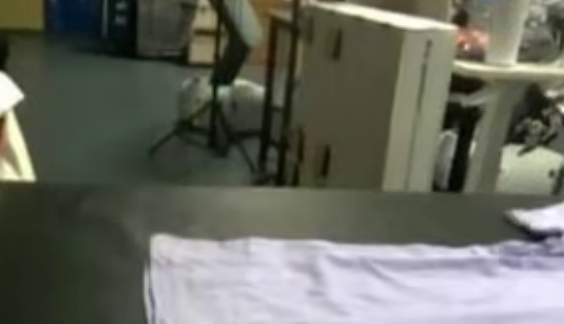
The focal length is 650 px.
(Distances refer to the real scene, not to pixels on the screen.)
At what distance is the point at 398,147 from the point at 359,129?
0.174 meters

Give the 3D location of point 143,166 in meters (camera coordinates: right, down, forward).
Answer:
(-0.708, 0.024, 3.270)

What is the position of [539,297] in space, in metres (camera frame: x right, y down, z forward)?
(0.176, 0.095, 0.472)

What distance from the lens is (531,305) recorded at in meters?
0.460

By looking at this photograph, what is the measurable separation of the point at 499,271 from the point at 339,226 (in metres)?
0.128

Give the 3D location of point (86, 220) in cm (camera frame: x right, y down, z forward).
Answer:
(-16.0, 4.7, 51.4)

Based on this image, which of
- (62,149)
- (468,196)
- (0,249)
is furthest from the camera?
(62,149)

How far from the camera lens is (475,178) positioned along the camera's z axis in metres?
1.731

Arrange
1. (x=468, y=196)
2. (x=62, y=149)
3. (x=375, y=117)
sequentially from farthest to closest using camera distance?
1. (x=62, y=149)
2. (x=375, y=117)
3. (x=468, y=196)

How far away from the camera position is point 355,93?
5.245 feet

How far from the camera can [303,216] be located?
57.1 cm

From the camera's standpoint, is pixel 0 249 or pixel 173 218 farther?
pixel 173 218

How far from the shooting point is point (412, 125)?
1422mm

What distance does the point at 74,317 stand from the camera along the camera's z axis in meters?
0.377

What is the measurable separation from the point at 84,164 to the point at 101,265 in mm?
2869

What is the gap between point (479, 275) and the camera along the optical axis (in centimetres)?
49.4

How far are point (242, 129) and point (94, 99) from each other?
120.5 cm

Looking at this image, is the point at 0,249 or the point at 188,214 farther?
the point at 188,214

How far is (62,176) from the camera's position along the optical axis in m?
2.992

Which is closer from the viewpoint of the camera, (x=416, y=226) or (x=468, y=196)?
(x=416, y=226)

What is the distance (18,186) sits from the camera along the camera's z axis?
1.867 ft

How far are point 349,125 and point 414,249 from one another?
1132 millimetres

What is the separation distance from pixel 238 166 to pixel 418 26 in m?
2.137
